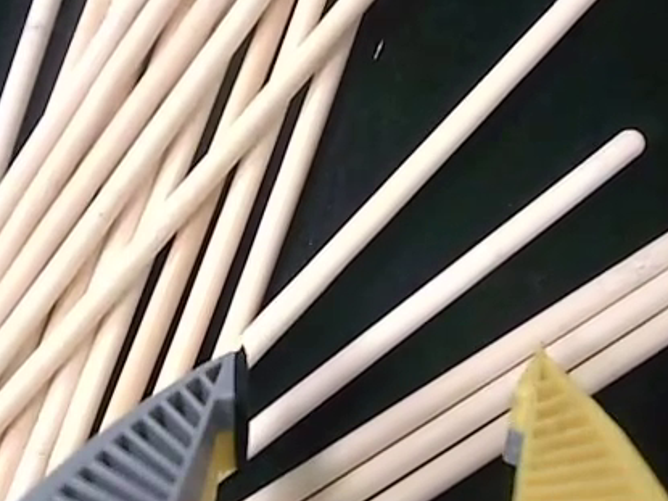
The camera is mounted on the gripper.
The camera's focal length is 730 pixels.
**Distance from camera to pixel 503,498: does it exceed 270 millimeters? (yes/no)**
No

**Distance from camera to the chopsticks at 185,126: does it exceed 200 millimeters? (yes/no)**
No

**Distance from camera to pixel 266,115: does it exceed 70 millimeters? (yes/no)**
Yes

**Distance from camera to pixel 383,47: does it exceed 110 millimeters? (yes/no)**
Yes

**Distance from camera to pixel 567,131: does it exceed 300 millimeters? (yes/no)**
No

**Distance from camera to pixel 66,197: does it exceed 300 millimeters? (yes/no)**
No

